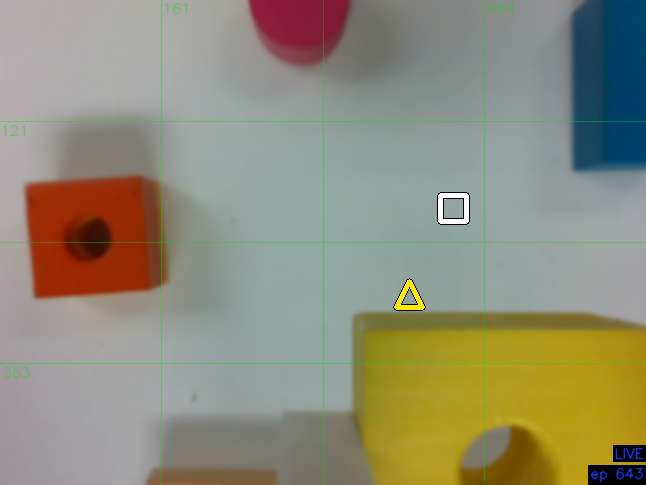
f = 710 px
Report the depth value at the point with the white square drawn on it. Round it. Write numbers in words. Twenty-nine centimetres
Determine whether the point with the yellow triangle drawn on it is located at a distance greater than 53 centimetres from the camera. No
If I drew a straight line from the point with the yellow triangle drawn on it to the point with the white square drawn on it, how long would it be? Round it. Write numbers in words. Four centimetres
